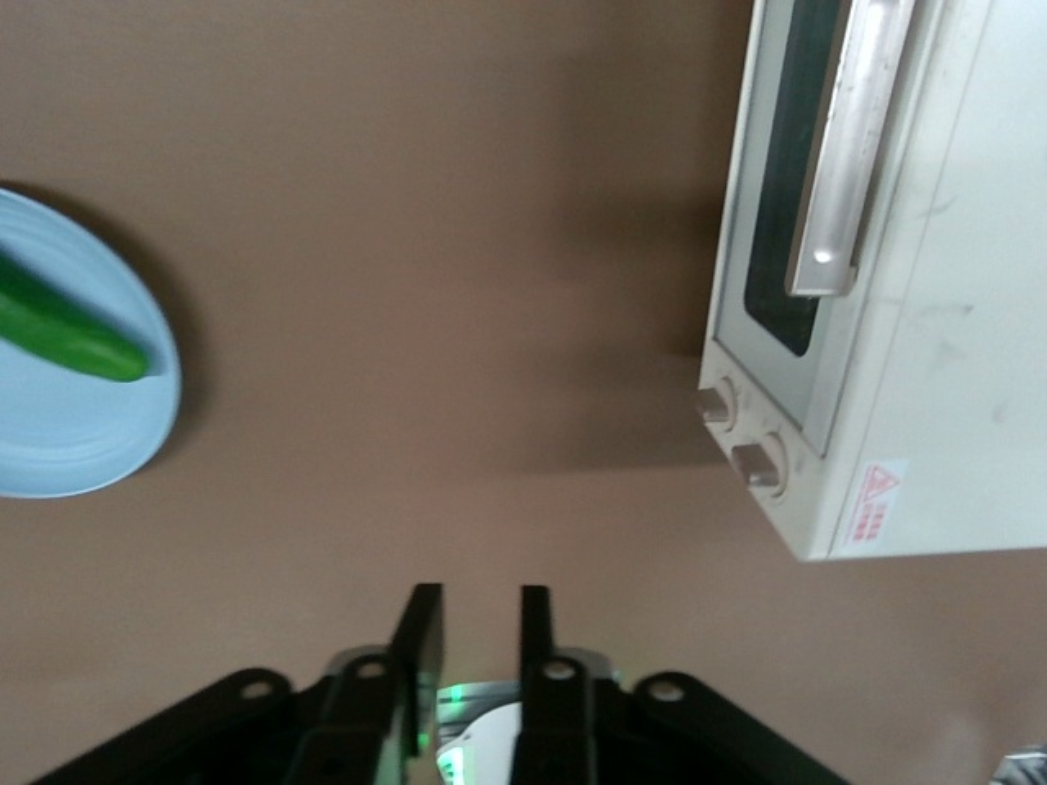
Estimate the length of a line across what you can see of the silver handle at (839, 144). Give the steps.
Actual span ≈ 2.5 cm
Edges: (815, 139), (876, 153)
Span in pixels = √((876 - 815)² + (153 - 139)²) = 63 px
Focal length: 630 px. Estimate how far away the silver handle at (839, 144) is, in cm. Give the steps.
Depth = focal length × actual span / span in pixels = 630 × 2.5 / 63 = 25.0 cm
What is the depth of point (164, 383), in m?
0.434
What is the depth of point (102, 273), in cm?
40.2
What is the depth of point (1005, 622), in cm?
69.3
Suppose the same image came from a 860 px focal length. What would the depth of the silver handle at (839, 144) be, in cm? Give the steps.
Depth = focal length × actual span / span in pixels = 860 × 2.5 / 63 = 34.1 cm
